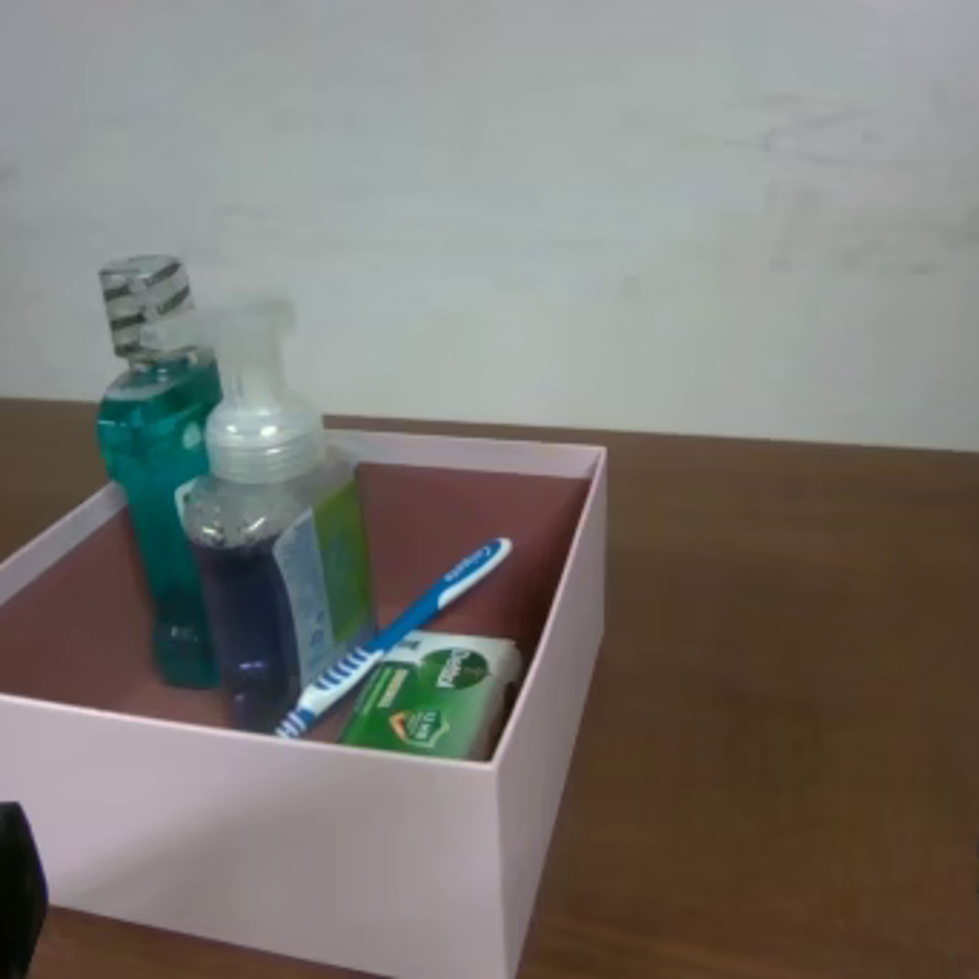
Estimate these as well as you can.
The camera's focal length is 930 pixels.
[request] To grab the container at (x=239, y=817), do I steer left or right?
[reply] left
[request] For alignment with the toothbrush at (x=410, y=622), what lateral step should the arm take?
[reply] left by 3.3 cm
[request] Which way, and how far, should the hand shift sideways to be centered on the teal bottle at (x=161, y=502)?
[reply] left by 12.9 cm
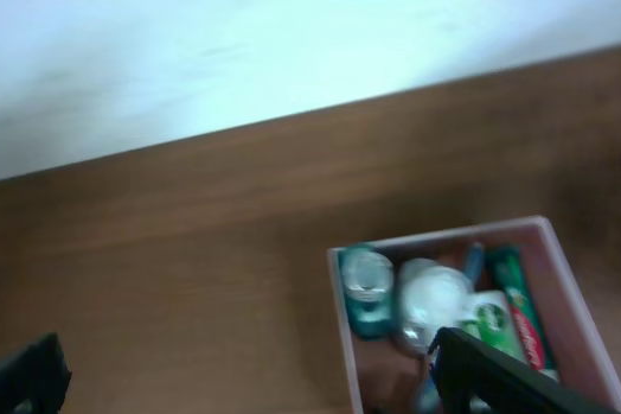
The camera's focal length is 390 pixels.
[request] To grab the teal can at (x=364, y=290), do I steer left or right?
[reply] right
